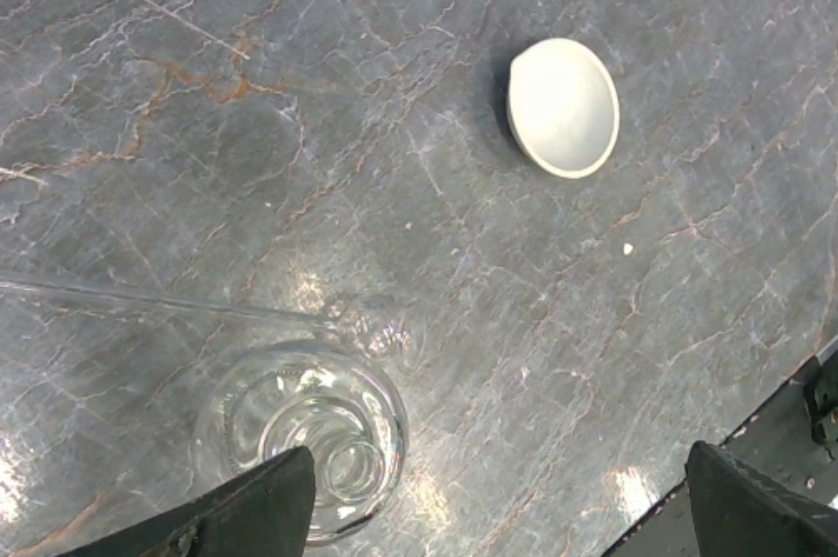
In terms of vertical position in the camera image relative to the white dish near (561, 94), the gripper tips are further down.
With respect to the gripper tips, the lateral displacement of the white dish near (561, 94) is 3 centimetres right.
